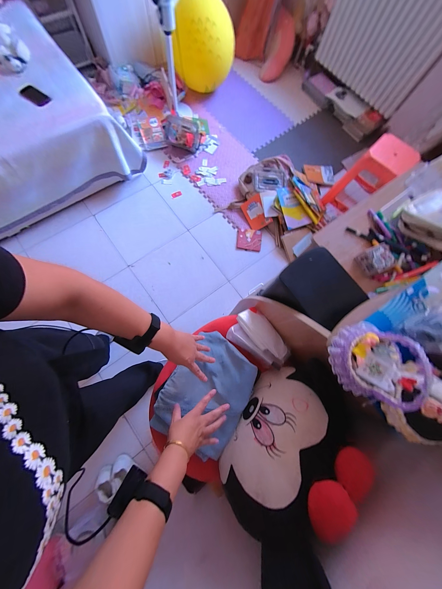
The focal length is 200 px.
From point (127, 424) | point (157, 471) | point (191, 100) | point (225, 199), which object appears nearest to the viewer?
point (157, 471)

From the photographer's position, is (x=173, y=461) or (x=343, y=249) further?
(x=343, y=249)

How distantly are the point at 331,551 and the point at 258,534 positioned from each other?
0.15m

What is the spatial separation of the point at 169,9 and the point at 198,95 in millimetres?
744

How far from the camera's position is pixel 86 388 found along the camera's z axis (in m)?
0.68

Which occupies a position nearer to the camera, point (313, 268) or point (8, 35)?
point (313, 268)

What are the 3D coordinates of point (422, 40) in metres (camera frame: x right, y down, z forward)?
(1.554, -1.964, 1.521)

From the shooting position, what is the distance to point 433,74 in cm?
154.3

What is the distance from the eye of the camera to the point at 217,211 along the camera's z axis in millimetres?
1644

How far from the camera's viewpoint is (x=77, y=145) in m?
1.30

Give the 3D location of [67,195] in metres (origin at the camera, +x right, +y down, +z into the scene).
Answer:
(-1.140, -0.733, 1.462)

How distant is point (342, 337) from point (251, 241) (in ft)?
4.11

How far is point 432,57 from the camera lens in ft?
5.05

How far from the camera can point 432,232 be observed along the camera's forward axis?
62.2 cm

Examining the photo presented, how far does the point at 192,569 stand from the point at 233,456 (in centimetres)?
34.4

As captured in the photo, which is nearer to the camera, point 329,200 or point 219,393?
point 219,393

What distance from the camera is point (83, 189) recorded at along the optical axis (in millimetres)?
1512

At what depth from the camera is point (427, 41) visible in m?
1.50

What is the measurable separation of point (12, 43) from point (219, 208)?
174.5cm

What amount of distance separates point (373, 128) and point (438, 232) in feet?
6.89

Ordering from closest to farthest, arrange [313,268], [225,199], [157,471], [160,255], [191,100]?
[157,471]
[313,268]
[160,255]
[225,199]
[191,100]

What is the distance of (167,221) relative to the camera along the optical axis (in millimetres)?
1678

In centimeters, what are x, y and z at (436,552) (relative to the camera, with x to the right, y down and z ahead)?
(33.4, 40.1, 30.6)
